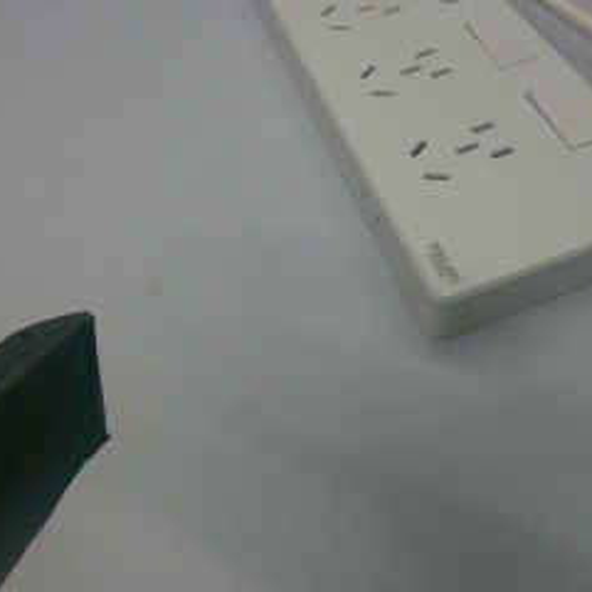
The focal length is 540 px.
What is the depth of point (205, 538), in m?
0.148
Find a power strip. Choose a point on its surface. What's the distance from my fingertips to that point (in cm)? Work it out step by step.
Where the fingertips would meet: at (351, 336), depth ≈ 11.2 cm
Power strip: at (519, 198), depth ≈ 16.3 cm
Forward = object depth − fingertip depth = 16.3 − 11.2 = 5.1 cm
Right of the fingertips ≈ 5.5 cm
Down from the fingertips ≈ -3.8 cm
Distance = √(forward² + right² + down²) = √(5.1² + 5.5² + (-3.8)²) = 8.4 cm
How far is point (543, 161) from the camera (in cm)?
16.9
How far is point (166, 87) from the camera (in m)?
0.250
